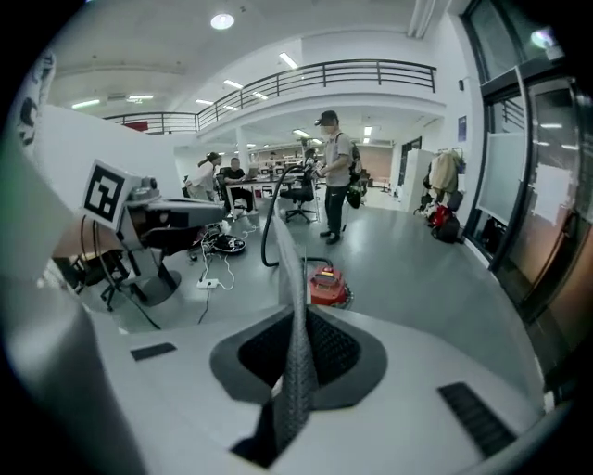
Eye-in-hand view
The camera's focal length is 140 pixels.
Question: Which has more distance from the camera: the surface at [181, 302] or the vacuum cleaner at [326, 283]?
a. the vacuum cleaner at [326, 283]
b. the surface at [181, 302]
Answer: b

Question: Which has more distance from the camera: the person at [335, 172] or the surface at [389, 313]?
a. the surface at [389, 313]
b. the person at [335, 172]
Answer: b

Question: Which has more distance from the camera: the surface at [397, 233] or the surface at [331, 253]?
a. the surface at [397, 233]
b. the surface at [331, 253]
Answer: a

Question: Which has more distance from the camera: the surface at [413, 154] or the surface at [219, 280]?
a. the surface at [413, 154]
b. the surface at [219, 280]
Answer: a

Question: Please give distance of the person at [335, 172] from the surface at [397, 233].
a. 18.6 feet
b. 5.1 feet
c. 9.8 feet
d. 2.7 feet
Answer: b

